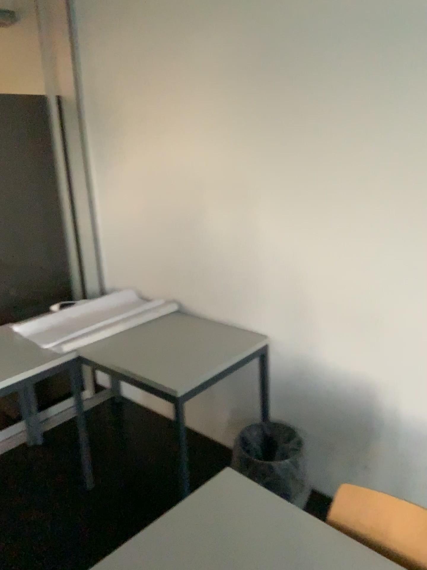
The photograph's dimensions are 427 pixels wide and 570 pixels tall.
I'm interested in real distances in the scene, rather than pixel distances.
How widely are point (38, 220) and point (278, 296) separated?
1561mm

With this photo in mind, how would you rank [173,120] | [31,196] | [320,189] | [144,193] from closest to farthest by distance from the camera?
[320,189] < [173,120] < [144,193] < [31,196]

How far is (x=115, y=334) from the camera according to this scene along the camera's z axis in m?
2.25

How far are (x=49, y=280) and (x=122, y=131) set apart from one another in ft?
3.41

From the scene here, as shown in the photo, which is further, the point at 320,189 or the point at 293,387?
the point at 293,387

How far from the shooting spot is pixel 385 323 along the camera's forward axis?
1.80 meters

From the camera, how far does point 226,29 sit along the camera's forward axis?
196 cm

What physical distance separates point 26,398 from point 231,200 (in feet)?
5.05

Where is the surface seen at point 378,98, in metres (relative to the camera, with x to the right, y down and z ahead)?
(0.56, -0.61, 1.62)

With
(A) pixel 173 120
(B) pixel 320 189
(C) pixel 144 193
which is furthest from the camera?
(C) pixel 144 193

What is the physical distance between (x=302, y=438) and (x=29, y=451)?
149 centimetres

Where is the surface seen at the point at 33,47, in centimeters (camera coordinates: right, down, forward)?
(-109, -141, 290)

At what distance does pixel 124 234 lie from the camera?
2.74 meters

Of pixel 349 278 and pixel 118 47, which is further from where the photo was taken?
pixel 118 47

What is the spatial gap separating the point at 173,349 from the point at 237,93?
1.12 m

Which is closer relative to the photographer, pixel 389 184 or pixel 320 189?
pixel 389 184

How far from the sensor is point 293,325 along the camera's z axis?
2096 millimetres

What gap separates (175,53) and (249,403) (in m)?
1.71

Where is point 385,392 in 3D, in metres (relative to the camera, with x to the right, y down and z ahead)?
(0.68, 0.44, 1.88)

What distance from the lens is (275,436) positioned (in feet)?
7.34

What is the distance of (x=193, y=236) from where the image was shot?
7.81 feet

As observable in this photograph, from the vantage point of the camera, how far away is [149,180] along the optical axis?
250 cm

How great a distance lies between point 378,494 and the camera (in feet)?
3.80
